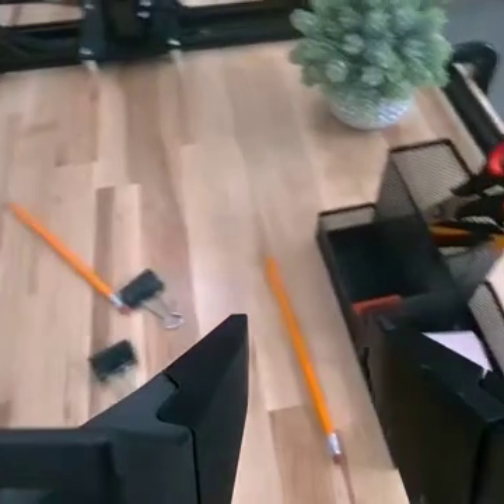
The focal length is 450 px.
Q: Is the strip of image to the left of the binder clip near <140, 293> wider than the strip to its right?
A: no
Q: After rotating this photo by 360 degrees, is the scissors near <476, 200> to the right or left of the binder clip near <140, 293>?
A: right
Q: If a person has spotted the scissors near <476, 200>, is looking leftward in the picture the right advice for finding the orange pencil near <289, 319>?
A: yes
